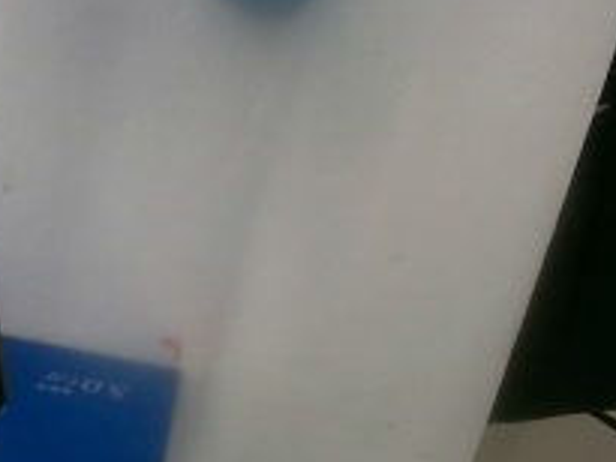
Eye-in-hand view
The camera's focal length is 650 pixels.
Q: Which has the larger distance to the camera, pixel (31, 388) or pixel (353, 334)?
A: Pixel (353, 334)
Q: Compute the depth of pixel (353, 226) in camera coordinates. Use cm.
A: 26.7 centimeters
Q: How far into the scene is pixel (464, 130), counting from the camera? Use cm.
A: 26.2 centimeters
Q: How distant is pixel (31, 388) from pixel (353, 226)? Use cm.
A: 13.9 centimeters
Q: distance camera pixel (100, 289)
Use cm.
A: 26.3 centimeters
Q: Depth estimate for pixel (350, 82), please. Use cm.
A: 25.3 centimeters
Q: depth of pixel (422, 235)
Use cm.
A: 27.1 centimeters
